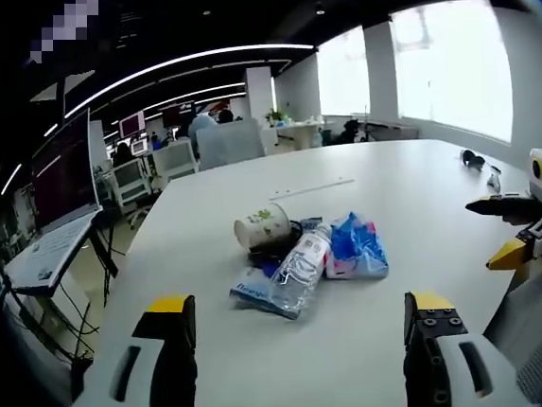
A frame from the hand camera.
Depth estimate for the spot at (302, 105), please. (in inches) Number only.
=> 196.9
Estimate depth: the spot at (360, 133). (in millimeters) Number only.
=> 2809
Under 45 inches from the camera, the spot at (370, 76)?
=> no
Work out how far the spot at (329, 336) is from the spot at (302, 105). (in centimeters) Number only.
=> 563.9
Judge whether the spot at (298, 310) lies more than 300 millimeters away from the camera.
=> no
